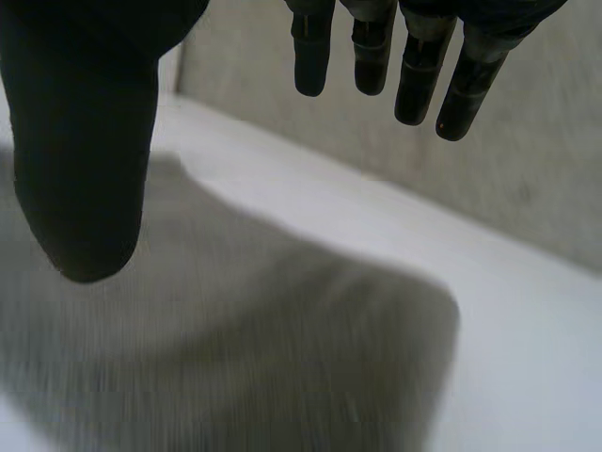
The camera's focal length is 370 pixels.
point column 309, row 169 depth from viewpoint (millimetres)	636
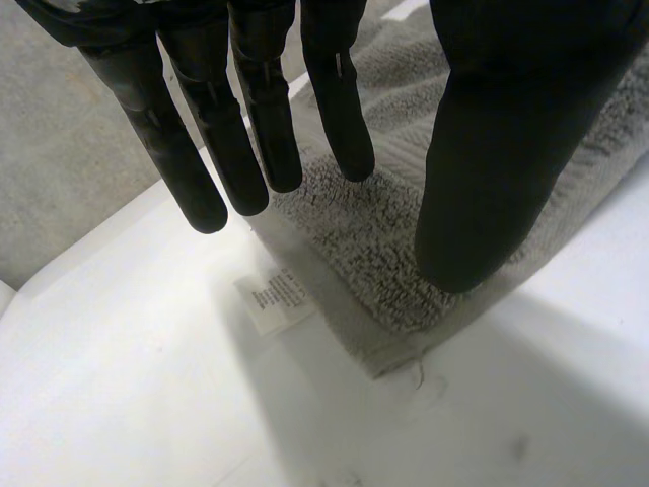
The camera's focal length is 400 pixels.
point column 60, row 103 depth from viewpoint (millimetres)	518
